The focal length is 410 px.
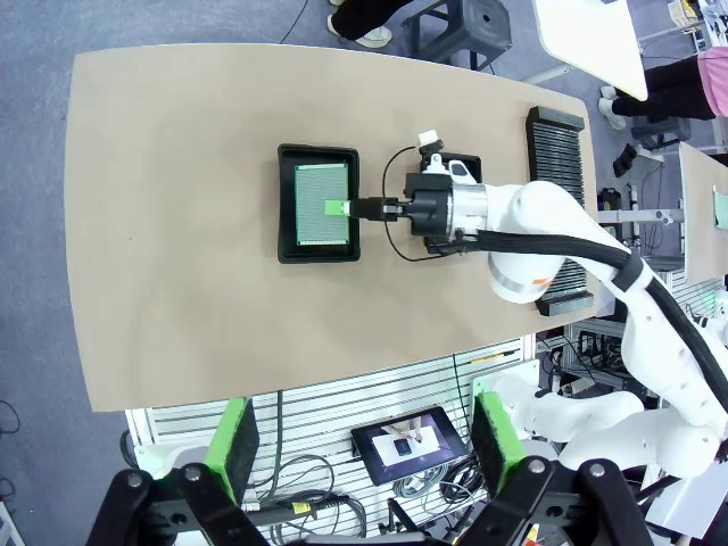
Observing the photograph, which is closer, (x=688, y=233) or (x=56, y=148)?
(x=56, y=148)

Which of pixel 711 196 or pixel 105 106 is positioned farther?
pixel 711 196

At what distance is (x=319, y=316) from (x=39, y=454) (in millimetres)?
1482

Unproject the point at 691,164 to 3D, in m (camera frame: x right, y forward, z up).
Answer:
(1.388, 1.293, 0.482)

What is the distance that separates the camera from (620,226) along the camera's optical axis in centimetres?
247.1

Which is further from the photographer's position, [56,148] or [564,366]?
[564,366]

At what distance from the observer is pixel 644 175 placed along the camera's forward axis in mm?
2706

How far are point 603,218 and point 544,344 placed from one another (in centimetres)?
73.6

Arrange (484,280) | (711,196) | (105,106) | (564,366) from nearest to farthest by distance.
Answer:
(105,106), (484,280), (711,196), (564,366)

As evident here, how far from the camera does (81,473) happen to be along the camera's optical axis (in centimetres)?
125.1

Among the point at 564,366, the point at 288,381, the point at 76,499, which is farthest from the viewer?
the point at 564,366

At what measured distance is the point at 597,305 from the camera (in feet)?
3.31

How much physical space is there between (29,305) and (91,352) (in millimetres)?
1002

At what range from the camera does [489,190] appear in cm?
54.5

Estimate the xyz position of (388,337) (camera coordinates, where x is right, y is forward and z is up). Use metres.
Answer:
(0.045, 0.754, -0.110)

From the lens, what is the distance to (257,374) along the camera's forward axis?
660 millimetres

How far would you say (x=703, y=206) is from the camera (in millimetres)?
1365

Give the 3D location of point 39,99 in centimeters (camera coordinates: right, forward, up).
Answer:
(-121.6, 107.4, 66.8)

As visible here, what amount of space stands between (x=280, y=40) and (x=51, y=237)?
116.3cm

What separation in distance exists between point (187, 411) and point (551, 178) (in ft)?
3.10

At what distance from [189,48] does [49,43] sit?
1174 millimetres

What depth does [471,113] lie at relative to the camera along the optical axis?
0.79 metres

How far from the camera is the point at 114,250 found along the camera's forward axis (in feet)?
1.81
